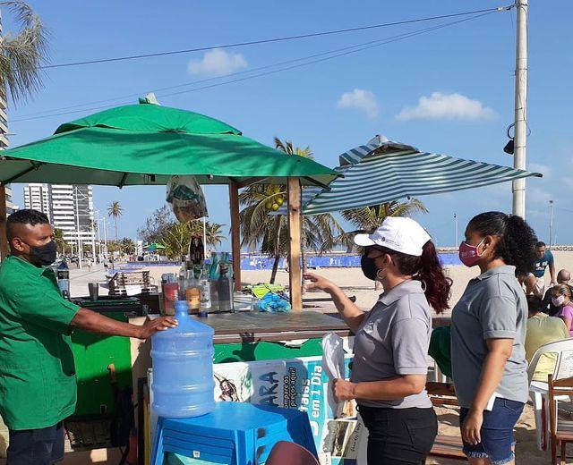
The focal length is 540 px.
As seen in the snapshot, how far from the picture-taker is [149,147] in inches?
162

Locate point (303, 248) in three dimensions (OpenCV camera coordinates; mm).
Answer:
(828, 743, 25688)

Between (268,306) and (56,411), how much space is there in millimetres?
2014

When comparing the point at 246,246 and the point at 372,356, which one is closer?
the point at 372,356

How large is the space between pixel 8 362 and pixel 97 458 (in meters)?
1.76

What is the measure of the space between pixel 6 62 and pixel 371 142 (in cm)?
1384

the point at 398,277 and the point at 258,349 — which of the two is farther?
the point at 258,349

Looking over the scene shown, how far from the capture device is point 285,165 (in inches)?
168

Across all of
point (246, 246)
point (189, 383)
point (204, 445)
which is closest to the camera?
point (204, 445)

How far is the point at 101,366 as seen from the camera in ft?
14.5

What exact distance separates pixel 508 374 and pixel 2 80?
17.9 m

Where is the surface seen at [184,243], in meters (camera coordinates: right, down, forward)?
(-9.13, 1.01, 48.62)

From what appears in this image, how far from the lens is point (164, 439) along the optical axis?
9.47ft

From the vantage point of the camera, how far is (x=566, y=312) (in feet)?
21.5

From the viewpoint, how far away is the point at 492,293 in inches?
103

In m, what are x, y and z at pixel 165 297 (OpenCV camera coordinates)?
(-0.98, 0.52, 4.37)

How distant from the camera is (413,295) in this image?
236cm

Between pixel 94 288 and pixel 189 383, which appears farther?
pixel 94 288

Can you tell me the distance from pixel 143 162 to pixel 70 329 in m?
1.39

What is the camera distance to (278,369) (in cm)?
362

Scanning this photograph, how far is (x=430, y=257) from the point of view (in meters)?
2.60

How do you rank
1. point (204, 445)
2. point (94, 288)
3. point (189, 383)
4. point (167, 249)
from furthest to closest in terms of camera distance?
point (167, 249) → point (94, 288) → point (189, 383) → point (204, 445)

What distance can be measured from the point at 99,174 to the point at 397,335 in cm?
512
